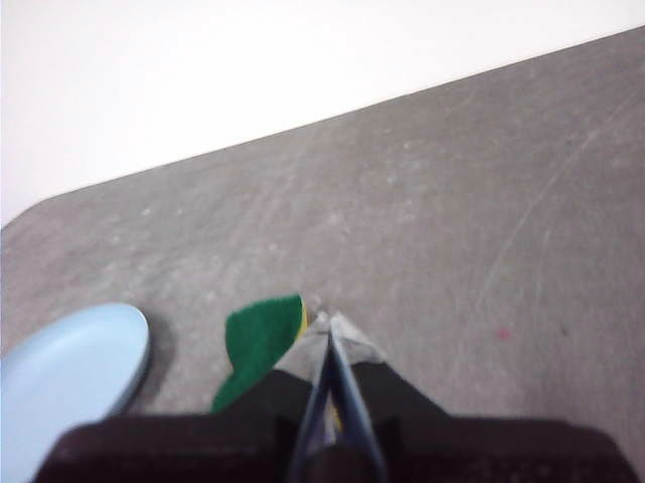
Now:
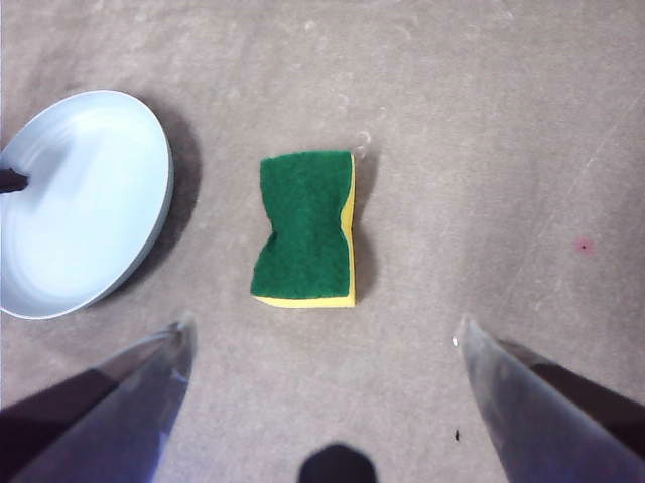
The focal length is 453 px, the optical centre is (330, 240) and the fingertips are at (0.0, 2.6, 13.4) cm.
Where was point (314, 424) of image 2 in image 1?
out of view
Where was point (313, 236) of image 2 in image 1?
[269, 357]
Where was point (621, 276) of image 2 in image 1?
[539, 348]
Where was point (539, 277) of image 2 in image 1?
[473, 365]
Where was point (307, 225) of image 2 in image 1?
[264, 350]
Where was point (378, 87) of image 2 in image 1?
[324, 269]
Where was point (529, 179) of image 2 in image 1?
[446, 301]
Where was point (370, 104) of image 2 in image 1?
[319, 279]
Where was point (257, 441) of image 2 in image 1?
out of view
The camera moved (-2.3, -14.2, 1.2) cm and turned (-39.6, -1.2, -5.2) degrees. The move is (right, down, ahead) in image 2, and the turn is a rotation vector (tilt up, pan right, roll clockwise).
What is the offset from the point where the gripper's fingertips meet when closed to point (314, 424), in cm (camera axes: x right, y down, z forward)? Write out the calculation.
Match in image 1: out of view, so can't triangulate
Depth ~ 28.9 cm
Right of the camera = (x - centre x) * depth / focal length = (314 - 330) * 28.9 / 453 = -1.0 cm
Down from the camera = (y - centre y) * depth / focal length = (424 - 240) * 28.9 / 453 = 11.7 cm
From the fingertips = (right, down, depth) - fingertips = (-1.0, 11.7, 28.9) - (0.0, 2.6, 13.4) = (-1.0, 9.1, 15.5) cm
Is that point where the fingertips would close? no
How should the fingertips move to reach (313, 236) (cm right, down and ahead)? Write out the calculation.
Match in image 1: (269, 357)
Lens distortion: small
Corrected for the turn = (269, 357) rotated by (39.6, 1.2, 5.2) degrees = (279, 22)
Disparity in y = 22 - 236 = -214 px
Pixels from centre = 22 - 240 = -218 px
Depth = (focal length * move down - pixels from centre * move ahead) / disparity = (453 * (-14.2) - (-218) * 1.2) / (-214) = (-6432.6 - (-261.6)) / (-214) = -6171 / (-214) = 28.8 cm
Right of the camera = (x - centre x) * depth / focal length = (313 - 330) * 28.8 / 453 = -1.1 cm
Down from the camera = (y - centre y) * depth / focal length = (236 - 240) * 28.8 / 453 = -0.3 cm
From the fingertips = (right, down, depth) - fingertips = (-1.1, -0.3, 28.8) - (0.0, 2.6, 13.4) = (-1.1, -2.9, 15.4) cm
Is that point where the fingertips would close? no
